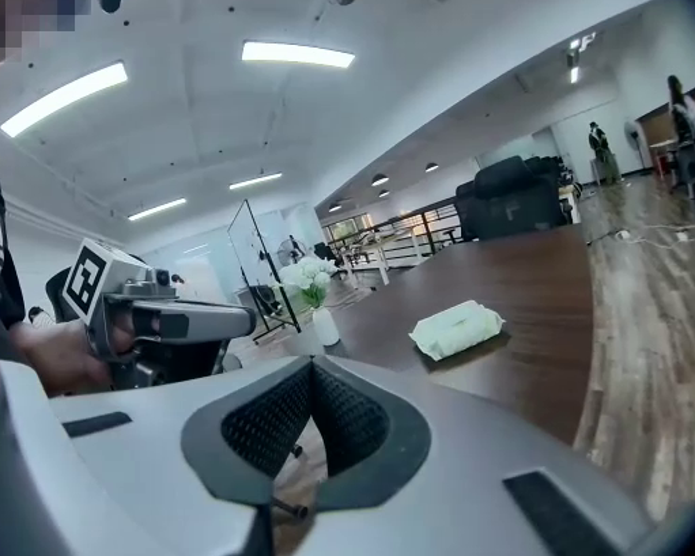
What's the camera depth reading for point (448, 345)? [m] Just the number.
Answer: 0.40
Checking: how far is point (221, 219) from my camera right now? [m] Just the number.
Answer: 4.25
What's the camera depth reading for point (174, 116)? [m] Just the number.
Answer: 1.90
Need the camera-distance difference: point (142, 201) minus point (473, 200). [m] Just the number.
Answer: 1.98
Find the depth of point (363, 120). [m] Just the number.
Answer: 3.16
